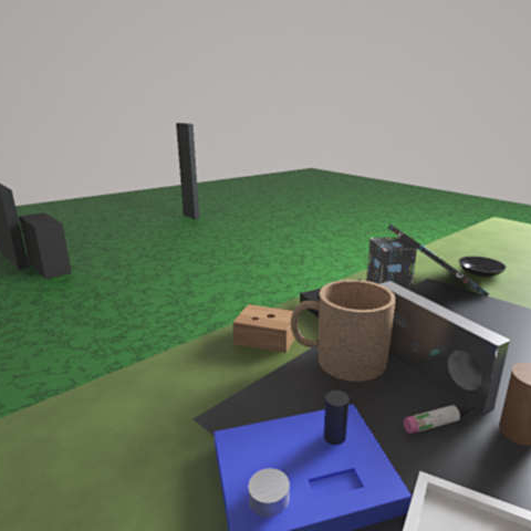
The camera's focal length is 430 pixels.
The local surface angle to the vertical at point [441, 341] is 0 deg.
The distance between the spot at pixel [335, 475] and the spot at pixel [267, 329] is 245 mm.
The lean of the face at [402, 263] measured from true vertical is 0 deg.
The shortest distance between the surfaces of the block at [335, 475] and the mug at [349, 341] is 68 mm.
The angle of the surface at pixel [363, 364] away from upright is 2 deg.
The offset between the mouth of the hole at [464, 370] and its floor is 18 mm.
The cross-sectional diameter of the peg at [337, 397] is 23 mm.
